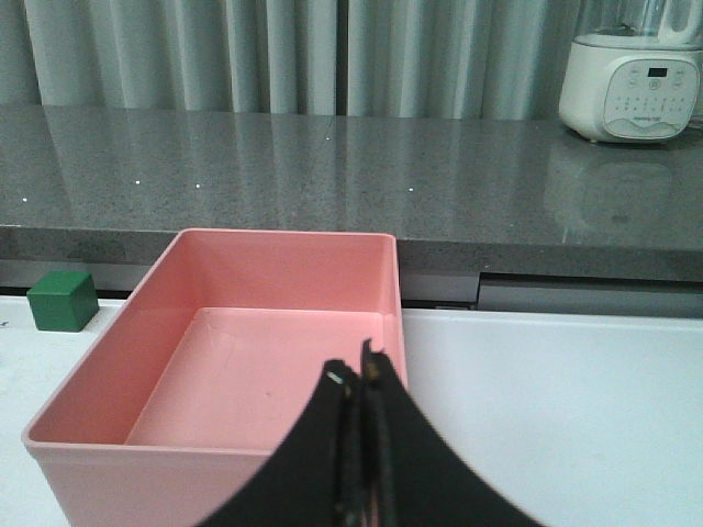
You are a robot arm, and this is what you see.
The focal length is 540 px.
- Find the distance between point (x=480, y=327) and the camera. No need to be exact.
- 62 cm
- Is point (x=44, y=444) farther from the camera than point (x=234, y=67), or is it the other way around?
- point (x=234, y=67)
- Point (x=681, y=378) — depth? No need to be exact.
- 54 cm
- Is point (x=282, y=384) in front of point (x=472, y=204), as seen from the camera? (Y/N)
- Y
